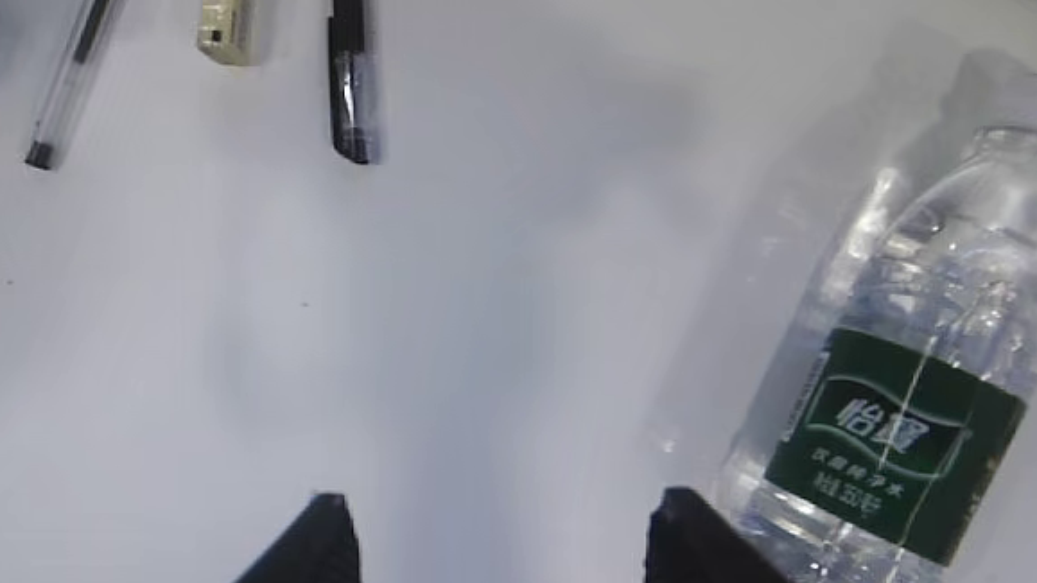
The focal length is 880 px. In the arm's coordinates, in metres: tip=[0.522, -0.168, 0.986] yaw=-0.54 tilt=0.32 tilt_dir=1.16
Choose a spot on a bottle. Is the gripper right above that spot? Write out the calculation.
Bottle: pixel (862, 495)
Where the gripper would land: (508, 342)
Gap right in the picture ≈ 0.102 m
Gap up in the picture ≈ -0.038 m
Picture right, in the arm's axes = (cos(yaw), sin(yaw)) = (cos(-0.54), sin(-0.54)) = (0.858, -0.514)
Picture up, in the arm's axes = (-sin(yaw), cos(yaw)) = (0.514, 0.858)
Move = gap right × picture right + gap up × picture up = 0.102 × (0.858, -0.514) + (-0.038) × (0.514, 0.858) = (0.068, -0.085) m
New position = tip + move = (0.522, -0.168) + (0.068, -0.085) = (0.590, -0.253) m
Distance to move = √(0.068² + (-0.085)²) = 0.109 m
Lined up (within 0.02 m)? 0.109 ≥ 0.02, so no
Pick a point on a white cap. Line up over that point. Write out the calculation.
White cap: pixel (1036, 101)
Where the gripper would land: (508, 342)
Gap right in the picture ≈ 0.159 m
Gap up in the picture ≈ 0.077 m
Picture right, in the arm's axes = (cos(yaw), sin(yaw)) = (cos(-0.54), sin(-0.54)) = (0.858, -0.514)
Picture up, in the arm's axes = (-sin(yaw), cos(yaw)) = (0.514, 0.858)
Move = gap right × picture right + gap up × picture up = 0.159 × (0.858, -0.514) + 0.077 × (0.514, 0.858) = (0.176, -0.016) m
New position = tip + move = (0.522, -0.168) + (0.176, -0.016) = (0.698, -0.184) m
Distance to move = √(0.176² + (-0.016)²) = 0.177 m
Already lined up (within 0.02 m)? 0.177 ≥ 0.02, so no
